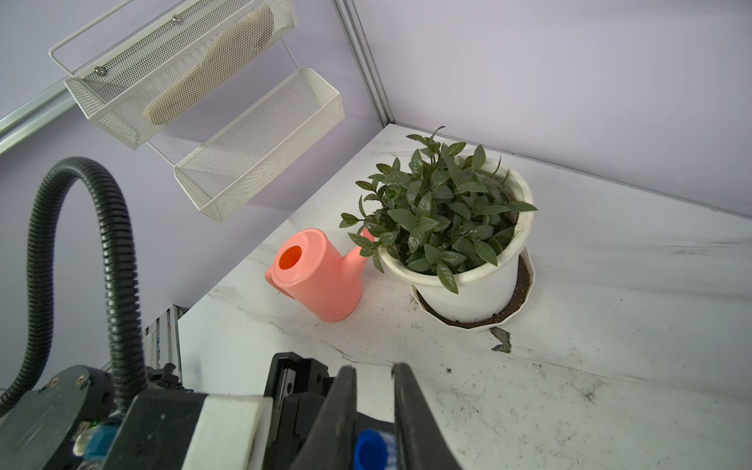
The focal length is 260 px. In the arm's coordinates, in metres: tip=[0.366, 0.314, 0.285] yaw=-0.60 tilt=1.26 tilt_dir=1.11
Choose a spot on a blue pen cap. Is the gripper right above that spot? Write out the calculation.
Blue pen cap: pixel (374, 456)
Where the gripper would land: (469, 456)
Gap right in the image ≈ -0.003 m
Gap up in the image ≈ -0.019 m
Image right, in the arm's axes = (cos(yaw), sin(yaw)) = (cos(-0.60), sin(-0.60)) = (0.825, -0.565)
Image up, in the arm's axes = (-sin(yaw), cos(yaw)) = (0.565, 0.825)
Move = gap right × image right + gap up × image up = -0.003 × (0.825, -0.565) + (-0.019) × (0.565, 0.825) = (-0.013, -0.014) m
Target = tip + move = (0.366, 0.314) + (-0.013, -0.014) = (0.353, 0.300) m
Length of the move = √((-0.013)² + (-0.014)²) = 0.019 m
Lined up (within 0.02 m)? 0.019 < 0.02, so yes
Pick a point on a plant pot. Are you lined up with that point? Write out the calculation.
Plant pot: pixel (481, 294)
Where the gripper would land: (469, 456)
Gap right in the image ≈ 0.054 m
Gap up in the image ≈ 0.117 m
Image right, in the arm's axes = (cos(yaw), sin(yaw)) = (cos(-0.60), sin(-0.60)) = (0.825, -0.565)
Image up, in the arm's axes = (-sin(yaw), cos(yaw)) = (0.565, 0.825)
Move = gap right × image right + gap up × image up = 0.054 × (0.825, -0.565) + 0.117 × (0.565, 0.825) = (0.111, 0.066) m
Target = tip + move = (0.366, 0.314) + (0.111, 0.066) = (0.477, 0.380) m
Length of the move = √(0.111² + 0.066²) = 0.129 m
Lined up (within 0.02 m)? 0.129 ≥ 0.02, so no
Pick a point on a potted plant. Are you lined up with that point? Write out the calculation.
Potted plant: pixel (450, 226)
Where the gripper would land: (469, 456)
Gap right in the image ≈ 0.042 m (measured parallel to the ground, though from here the point appears left of the landing spot)
Gap up in the image ≈ 0.143 m
Image right, in the arm's axes = (cos(yaw), sin(yaw)) = (cos(-0.60), sin(-0.60)) = (0.825, -0.565)
Image up, in the arm's axes = (-sin(yaw), cos(yaw)) = (0.565, 0.825)
Move = gap right × image right + gap up × image up = 0.042 × (0.825, -0.565) + 0.143 × (0.565, 0.825) = (0.115, 0.094) m
Target = tip + move = (0.366, 0.314) + (0.115, 0.094) = (0.481, 0.408) m
Length of the move = √(0.115² + 0.094²) = 0.149 m
Lined up (within 0.02 m)? 0.149 ≥ 0.02, so no
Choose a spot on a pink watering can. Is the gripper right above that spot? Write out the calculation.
Pink watering can: pixel (317, 276)
Where the gripper would land: (469, 456)
Gap right in the image ≈ -0.141 m
Gap up in the image ≈ 0.176 m
Image right, in the arm's axes = (cos(yaw), sin(yaw)) = (cos(-0.60), sin(-0.60)) = (0.825, -0.565)
Image up, in the arm's axes = (-sin(yaw), cos(yaw)) = (0.565, 0.825)
Move = gap right × image right + gap up × image up = -0.141 × (0.825, -0.565) + 0.176 × (0.565, 0.825) = (-0.017, 0.225) m
Target = tip + move = (0.366, 0.314) + (-0.017, 0.225) = (0.349, 0.539) m
Length of the move = √((-0.017)² + 0.225²) = 0.226 m
Lined up (within 0.02 m)? 0.226 ≥ 0.02, so no
